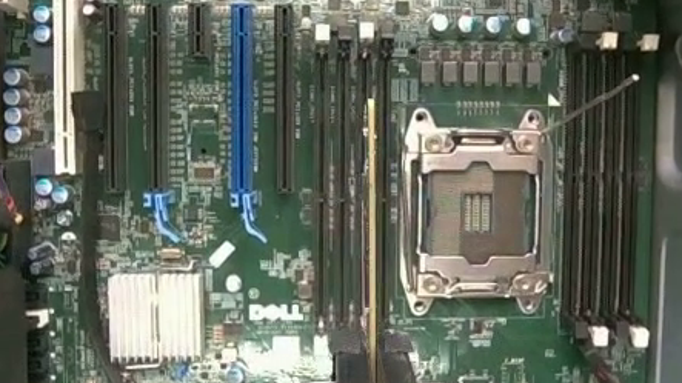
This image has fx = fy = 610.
### From where this photo was taken, how far away is the green motherboard at (265, 71) in cm?
That's 29.7 cm.

### With the gripper opened to 2 cm, will the finned silver heatsink at (154, 306) fit between the fingers?
No.

### What is the direct line distance between the finned silver heatsink at (154, 306) and the processor socket at (476, 189) in cm?
Close to 16.7 cm.

